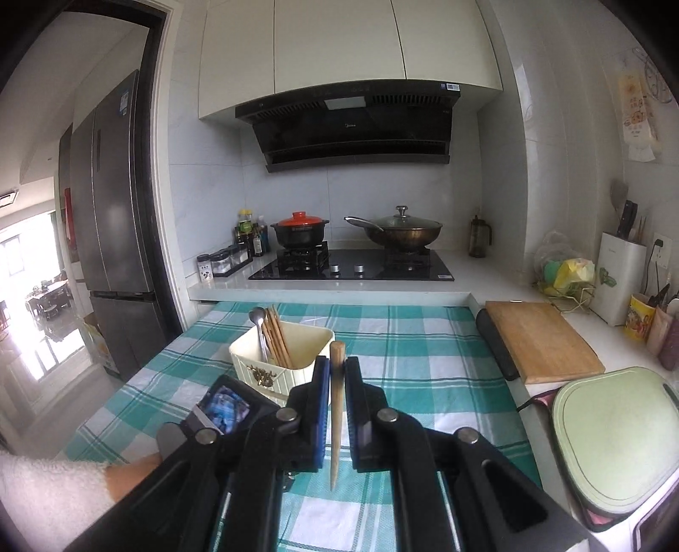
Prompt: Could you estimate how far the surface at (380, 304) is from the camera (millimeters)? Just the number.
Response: 793

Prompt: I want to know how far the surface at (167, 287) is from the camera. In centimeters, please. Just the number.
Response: 87.3

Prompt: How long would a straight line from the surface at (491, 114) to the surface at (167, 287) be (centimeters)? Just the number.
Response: 151.9

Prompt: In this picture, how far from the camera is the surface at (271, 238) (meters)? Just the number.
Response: 1.393

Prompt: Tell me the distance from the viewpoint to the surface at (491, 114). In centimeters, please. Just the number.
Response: 76.7

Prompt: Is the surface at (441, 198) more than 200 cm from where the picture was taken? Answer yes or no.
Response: no

